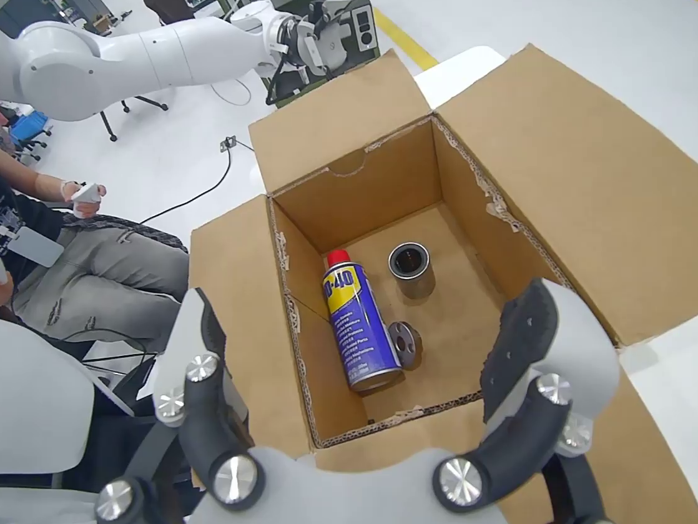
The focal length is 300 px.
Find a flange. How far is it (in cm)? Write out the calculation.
Pixel: (409, 343)
Edges: (399, 321), (416, 367)
Apparent size = sqrt((416 - 399)^2 + (367 - 321)^2) = 49 px
Real size ≈ 6.0 cm
Depth = focal length * real size / apparent size = 300 * 6.0 / 49 = 36.7 cm
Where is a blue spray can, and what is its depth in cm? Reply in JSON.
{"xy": [355, 323], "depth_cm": 36.3}
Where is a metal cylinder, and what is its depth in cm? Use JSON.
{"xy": [411, 269], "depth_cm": 39.6}
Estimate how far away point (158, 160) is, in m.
2.04
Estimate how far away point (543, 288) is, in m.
0.09
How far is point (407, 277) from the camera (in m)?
0.36
